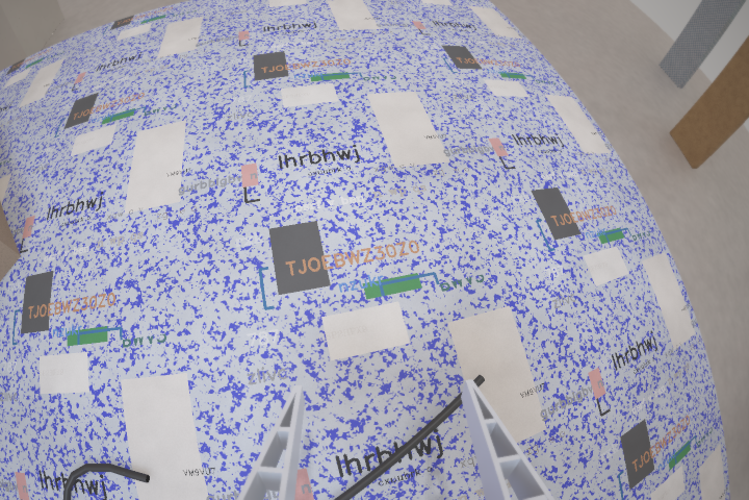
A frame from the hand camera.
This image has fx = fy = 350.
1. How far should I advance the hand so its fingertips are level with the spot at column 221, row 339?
5.8 cm
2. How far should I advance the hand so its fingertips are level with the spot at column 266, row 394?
3.7 cm
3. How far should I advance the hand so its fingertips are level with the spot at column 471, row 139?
19.1 cm
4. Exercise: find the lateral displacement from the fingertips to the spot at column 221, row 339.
left by 8.3 cm
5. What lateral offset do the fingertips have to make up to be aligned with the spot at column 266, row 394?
left by 5.6 cm
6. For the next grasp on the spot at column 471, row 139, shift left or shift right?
right
